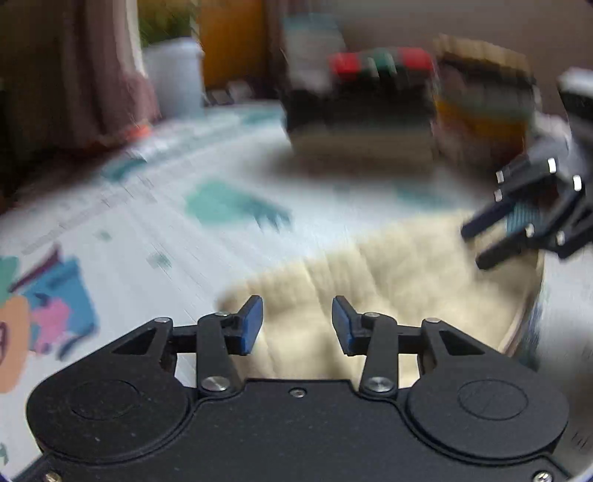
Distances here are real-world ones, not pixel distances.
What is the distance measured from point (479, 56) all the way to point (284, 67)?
1.241 meters

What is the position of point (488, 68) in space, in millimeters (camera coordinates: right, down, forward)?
(331, -300, 323)

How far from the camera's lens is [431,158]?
432 millimetres

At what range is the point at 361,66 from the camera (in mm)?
382

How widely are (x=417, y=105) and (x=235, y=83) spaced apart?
1.479m

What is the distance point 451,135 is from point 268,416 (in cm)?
55.1

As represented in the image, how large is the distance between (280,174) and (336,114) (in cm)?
13.9

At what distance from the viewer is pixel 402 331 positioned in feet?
0.302

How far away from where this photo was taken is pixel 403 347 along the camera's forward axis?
9.2 cm

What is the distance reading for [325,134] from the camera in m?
0.422

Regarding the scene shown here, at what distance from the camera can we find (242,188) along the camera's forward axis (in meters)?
0.427

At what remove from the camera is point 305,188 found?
40.9 centimetres

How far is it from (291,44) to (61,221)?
1.236 m

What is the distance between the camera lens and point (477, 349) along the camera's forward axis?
0.070 meters

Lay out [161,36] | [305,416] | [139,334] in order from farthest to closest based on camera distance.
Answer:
[161,36], [139,334], [305,416]

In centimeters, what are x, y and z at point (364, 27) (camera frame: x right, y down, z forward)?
(37.2, -119.4, 118.2)

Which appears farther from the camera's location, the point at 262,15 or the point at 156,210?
the point at 262,15

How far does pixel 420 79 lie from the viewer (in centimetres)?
36.5

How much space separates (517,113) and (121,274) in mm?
638

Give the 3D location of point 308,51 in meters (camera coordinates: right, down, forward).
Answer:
(0.048, -0.899, 1.093)

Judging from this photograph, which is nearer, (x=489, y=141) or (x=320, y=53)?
(x=489, y=141)

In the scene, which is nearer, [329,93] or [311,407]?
[311,407]

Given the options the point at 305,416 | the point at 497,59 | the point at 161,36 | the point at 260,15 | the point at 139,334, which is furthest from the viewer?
the point at 260,15
